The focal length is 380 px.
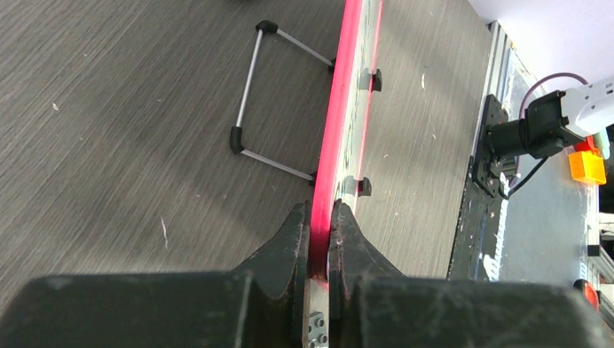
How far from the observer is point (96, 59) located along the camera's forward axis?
1.010 ft

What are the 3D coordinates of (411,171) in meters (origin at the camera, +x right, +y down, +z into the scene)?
(0.147, -0.003, 0.533)

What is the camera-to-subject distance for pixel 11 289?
0.836 ft

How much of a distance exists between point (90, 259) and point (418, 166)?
417 millimetres

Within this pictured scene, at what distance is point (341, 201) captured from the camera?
141 mm

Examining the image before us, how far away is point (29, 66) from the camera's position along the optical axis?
280 millimetres

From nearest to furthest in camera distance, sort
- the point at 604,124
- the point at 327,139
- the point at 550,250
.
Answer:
the point at 327,139
the point at 604,124
the point at 550,250

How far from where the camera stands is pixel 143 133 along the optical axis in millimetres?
321

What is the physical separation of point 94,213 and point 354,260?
263 mm

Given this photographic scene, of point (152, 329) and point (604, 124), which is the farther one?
point (604, 124)

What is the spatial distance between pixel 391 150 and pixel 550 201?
0.528 meters

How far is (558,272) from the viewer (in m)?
0.778

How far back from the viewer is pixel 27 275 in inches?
10.27

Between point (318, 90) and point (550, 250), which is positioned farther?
point (550, 250)

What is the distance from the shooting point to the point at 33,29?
0.937ft

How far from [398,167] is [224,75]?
0.264 metres

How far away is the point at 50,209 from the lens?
0.274 meters

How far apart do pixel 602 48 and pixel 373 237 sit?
28.28 inches

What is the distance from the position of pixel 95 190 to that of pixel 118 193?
0.052 feet

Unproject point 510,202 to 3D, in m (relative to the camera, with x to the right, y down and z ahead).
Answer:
(0.380, 0.054, 0.699)

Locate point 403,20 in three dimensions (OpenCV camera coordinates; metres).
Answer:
(0.151, -0.239, 0.586)

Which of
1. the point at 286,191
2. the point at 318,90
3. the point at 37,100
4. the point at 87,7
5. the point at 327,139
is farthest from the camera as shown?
the point at 318,90
